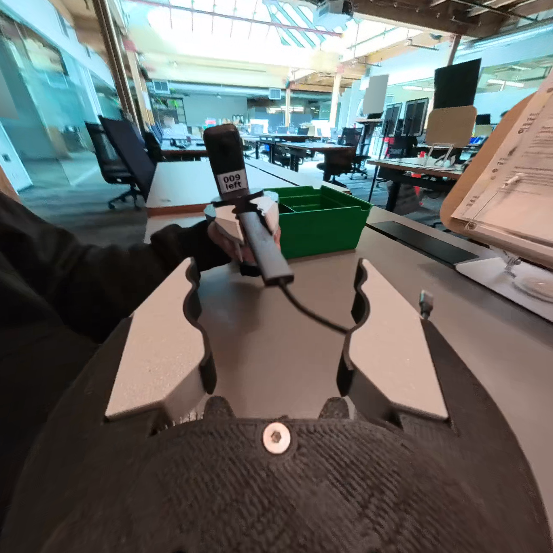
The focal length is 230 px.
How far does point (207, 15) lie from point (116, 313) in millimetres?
6892

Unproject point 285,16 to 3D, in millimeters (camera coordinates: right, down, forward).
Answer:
(198, -5499, 4908)

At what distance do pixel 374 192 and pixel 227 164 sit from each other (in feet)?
15.204

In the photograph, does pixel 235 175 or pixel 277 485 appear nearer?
pixel 277 485

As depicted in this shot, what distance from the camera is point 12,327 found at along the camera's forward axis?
21.3cm

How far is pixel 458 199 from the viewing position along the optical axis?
41.1cm

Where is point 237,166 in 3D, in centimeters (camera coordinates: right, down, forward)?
(-5.3, -14.9, 31.5)

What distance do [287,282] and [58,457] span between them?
12.9 centimetres

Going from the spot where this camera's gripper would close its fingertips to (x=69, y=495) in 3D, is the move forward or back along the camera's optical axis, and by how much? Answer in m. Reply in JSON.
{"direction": "back", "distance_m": 0.108}

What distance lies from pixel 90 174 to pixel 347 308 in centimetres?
652.4

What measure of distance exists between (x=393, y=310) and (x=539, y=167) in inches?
17.64

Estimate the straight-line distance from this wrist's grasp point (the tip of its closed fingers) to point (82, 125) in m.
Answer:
6.721

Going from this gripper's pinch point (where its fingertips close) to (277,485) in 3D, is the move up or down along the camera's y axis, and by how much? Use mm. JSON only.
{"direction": "down", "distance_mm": 53}

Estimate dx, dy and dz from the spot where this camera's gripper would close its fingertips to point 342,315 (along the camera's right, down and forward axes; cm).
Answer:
(9.7, 7.3, 19.2)

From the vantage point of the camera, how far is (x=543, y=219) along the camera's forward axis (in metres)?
0.317

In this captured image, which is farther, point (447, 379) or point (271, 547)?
point (447, 379)

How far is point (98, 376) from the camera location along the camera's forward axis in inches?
2.59

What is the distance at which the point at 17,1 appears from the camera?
133.32 inches

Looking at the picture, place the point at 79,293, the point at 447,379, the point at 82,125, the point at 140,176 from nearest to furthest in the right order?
the point at 447,379, the point at 79,293, the point at 140,176, the point at 82,125

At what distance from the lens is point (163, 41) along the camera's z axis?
4.985 m

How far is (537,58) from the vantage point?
457.6 centimetres

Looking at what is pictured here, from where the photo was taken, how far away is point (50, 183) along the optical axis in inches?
167.35

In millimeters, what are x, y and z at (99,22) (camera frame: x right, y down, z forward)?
(-2610, -3748, 3421)

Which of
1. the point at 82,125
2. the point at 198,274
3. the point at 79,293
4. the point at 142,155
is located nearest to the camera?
the point at 79,293

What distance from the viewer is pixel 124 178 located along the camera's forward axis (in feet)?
9.651

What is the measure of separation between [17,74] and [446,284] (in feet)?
19.951
